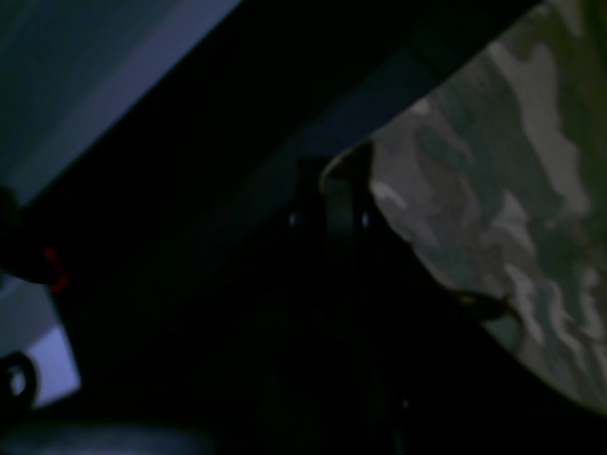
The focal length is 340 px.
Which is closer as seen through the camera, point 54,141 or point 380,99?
point 380,99

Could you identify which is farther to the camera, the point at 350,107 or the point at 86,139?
the point at 86,139

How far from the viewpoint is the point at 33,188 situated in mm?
482

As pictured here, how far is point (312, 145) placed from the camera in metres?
0.32

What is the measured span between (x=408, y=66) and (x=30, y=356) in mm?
553

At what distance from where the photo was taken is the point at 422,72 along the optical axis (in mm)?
275

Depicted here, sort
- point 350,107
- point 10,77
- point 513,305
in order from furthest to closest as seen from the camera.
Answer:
point 10,77, point 350,107, point 513,305

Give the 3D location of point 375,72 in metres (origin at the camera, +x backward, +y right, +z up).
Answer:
(-0.295, 0.063, 0.134)

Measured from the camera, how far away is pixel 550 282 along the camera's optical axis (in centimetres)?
21.0

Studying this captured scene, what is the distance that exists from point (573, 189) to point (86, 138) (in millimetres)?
516

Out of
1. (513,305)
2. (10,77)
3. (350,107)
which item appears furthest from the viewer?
(10,77)

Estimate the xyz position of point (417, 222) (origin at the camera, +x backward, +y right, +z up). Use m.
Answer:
(-0.243, 0.083, 0.003)

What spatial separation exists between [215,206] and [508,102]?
0.28 m

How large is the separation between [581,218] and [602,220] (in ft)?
0.04

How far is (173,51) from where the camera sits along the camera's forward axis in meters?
0.41

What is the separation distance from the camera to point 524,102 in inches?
8.75

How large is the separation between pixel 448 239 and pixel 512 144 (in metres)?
0.08

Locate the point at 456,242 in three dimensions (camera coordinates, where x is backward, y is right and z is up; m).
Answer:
(-0.233, 0.108, -0.011)

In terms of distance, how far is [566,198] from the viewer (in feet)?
0.68

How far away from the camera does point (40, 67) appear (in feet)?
1.38

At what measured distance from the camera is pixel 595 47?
20.4 cm

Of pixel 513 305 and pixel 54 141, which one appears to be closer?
pixel 513 305

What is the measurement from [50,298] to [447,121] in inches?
19.57
